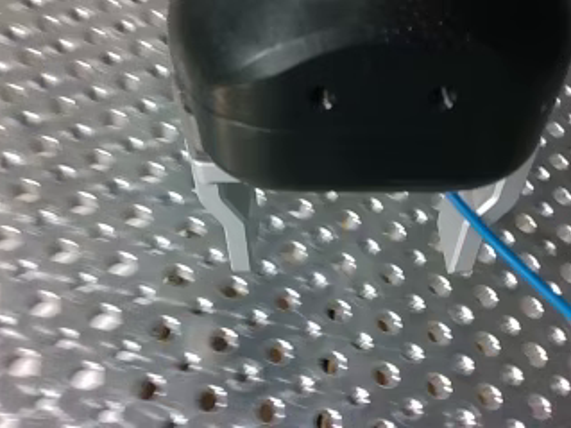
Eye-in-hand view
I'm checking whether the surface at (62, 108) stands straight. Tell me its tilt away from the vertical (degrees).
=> ~90°.
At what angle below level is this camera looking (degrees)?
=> ~60°.
